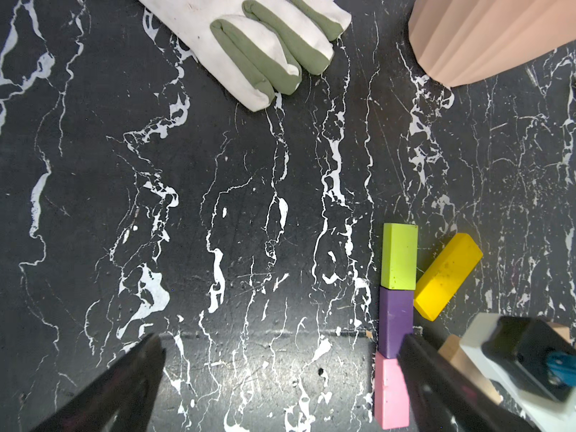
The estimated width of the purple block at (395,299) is 3.2 centimetres.
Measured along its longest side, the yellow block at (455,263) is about 9.3 centimetres.
